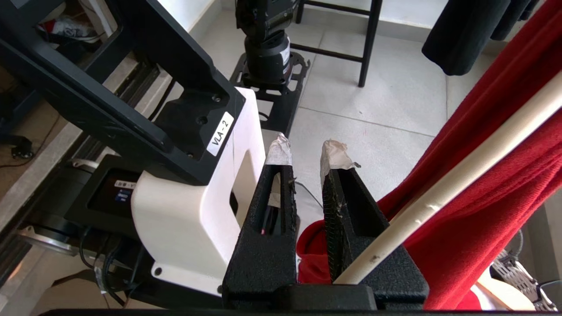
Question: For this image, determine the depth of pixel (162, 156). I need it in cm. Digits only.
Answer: 19.2

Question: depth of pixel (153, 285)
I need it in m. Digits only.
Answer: 0.403

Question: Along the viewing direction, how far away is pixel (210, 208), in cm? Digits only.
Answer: 23.1

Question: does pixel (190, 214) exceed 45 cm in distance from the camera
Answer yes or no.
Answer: No.

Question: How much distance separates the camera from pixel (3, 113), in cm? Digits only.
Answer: 100.2

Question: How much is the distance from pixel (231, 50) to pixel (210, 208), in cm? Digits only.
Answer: 139.2

